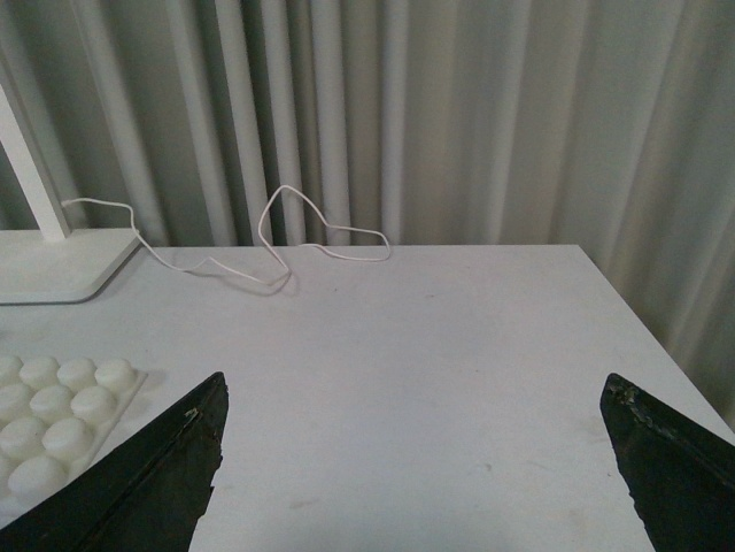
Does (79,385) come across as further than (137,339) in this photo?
No

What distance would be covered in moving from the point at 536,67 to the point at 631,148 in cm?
15.1

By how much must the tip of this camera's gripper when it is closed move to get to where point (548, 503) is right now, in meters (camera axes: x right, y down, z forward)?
(0.106, 0.117, 0.185)

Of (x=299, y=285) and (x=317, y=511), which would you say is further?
(x=299, y=285)

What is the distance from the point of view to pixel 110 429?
1.103 ft

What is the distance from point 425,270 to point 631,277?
336mm

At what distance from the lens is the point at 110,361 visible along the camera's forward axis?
36.8cm

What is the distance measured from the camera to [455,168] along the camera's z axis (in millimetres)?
597

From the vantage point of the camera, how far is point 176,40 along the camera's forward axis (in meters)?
0.512

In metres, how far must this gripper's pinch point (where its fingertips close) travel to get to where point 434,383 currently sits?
0.291

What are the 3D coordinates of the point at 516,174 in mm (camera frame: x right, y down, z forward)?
(191, -139, 588)

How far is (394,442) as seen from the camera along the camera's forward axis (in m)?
0.329

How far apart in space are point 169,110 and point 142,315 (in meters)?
0.267

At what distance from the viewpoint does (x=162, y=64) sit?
21.21 inches

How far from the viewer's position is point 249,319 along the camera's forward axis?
463 millimetres

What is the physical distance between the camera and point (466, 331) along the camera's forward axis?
44.1cm

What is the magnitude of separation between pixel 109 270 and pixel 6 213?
0.251 m

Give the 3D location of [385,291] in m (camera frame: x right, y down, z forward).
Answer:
(0.019, 0.011, 0.505)

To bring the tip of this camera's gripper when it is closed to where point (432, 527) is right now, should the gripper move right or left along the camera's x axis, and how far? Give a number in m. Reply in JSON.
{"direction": "right", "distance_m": 0.031}

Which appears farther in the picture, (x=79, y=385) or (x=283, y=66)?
(x=283, y=66)

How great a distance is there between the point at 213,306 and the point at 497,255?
346 millimetres

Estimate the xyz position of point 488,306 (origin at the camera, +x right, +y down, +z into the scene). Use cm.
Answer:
(12.6, 2.6, 47.8)

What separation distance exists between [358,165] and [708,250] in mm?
461

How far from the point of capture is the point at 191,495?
0.273 ft

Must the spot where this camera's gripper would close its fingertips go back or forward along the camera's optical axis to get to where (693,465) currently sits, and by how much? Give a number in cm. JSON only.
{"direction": "back", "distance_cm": 2.5}

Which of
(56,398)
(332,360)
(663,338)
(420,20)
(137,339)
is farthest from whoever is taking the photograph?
(663,338)

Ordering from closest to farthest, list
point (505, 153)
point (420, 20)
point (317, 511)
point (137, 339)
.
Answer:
point (317, 511) < point (137, 339) < point (420, 20) < point (505, 153)
